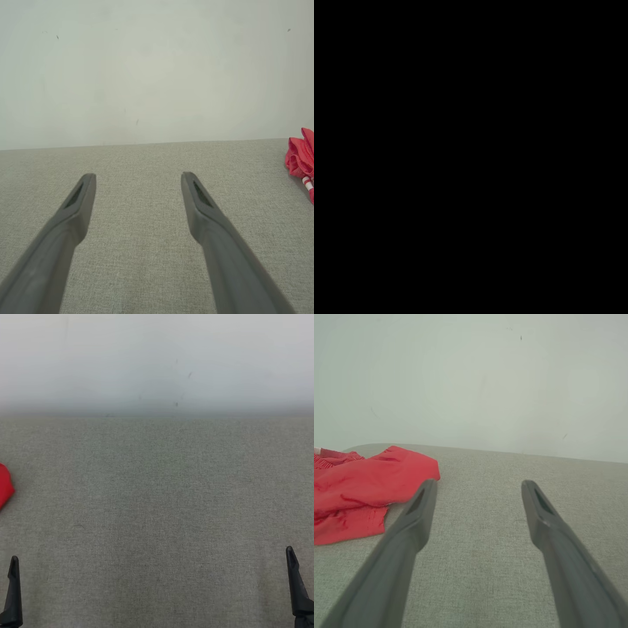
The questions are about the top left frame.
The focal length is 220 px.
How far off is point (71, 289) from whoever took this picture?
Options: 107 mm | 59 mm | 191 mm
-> 191 mm
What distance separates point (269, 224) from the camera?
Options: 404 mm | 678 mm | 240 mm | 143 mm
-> 240 mm
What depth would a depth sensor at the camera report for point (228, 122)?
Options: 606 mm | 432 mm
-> 606 mm
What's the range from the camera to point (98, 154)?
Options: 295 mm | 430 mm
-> 430 mm
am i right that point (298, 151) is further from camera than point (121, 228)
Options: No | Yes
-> Yes
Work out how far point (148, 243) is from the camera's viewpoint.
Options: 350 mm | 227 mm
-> 227 mm
